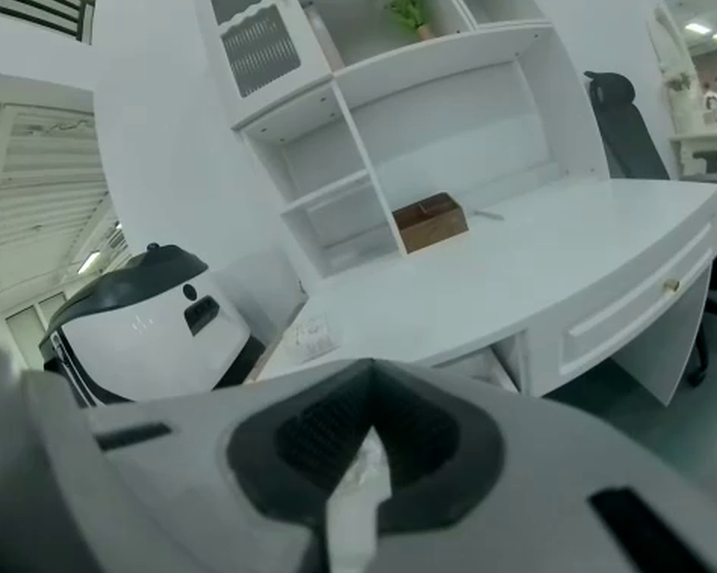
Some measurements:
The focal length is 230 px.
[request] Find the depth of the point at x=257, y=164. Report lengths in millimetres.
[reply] The camera is 519 mm from the point at x=257, y=164.
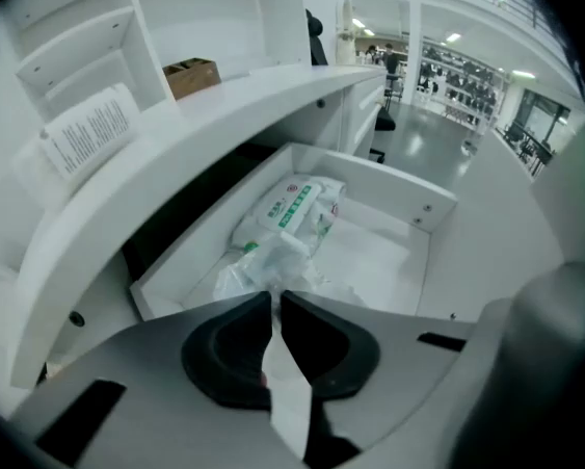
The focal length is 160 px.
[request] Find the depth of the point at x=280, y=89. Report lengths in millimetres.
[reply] The camera is 67 mm from the point at x=280, y=89.
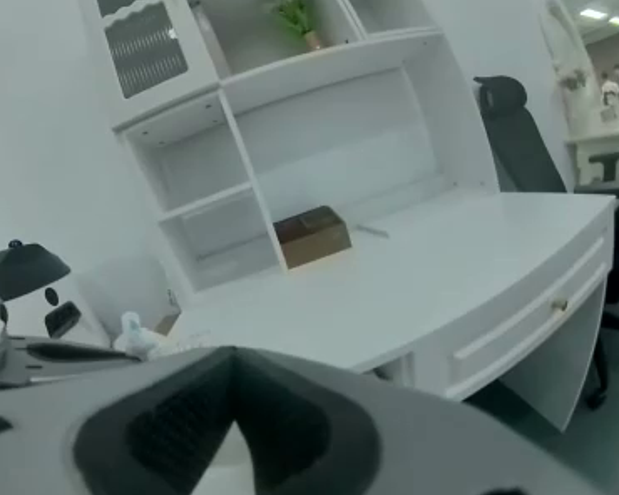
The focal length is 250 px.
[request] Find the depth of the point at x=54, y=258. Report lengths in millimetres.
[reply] The camera is 508 mm from the point at x=54, y=258.
